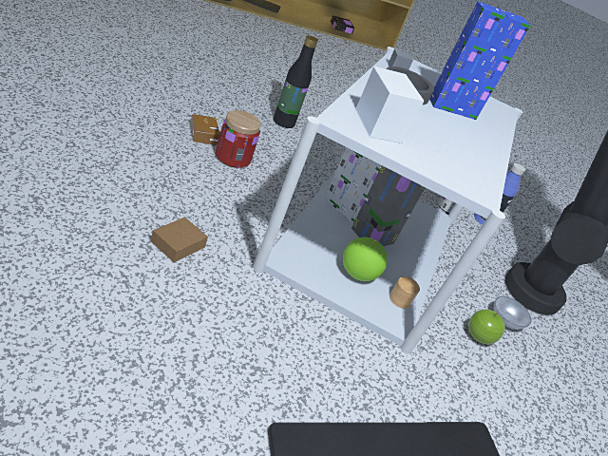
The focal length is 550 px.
Operator: How far away does the surface at (365,273) sit from the point where this was shot? Use a full sentence.
Robot: Measured from the camera, the surface at (365,273) is 98.6 cm away.
Operator: Which one's further back, the jar at pixel (237,139) or the cylinder at pixel (404,292)? Use a full sentence.
Robot: Between the jar at pixel (237,139) and the cylinder at pixel (404,292), the one lying at greater depth is the jar.
Operator: distance camera the surface at (531,250)
Use a full sentence.
Robot: The camera is separated from the surface at (531,250) by 134.4 cm.
